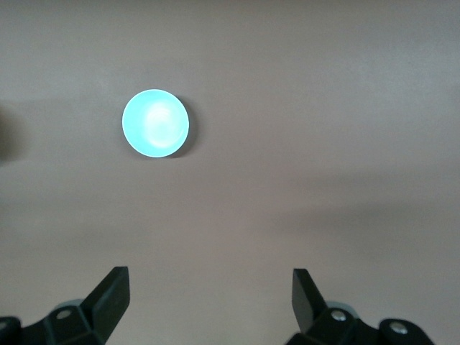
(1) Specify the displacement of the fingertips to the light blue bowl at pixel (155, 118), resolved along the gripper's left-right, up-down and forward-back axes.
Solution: 13.2 cm to the left, 12.2 cm up and 38.8 cm forward in the hand's frame.
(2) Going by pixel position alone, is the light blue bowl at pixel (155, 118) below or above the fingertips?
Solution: In the camera image, the light blue bowl at pixel (155, 118) is above the fingertips.
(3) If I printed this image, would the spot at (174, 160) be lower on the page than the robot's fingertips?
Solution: No.
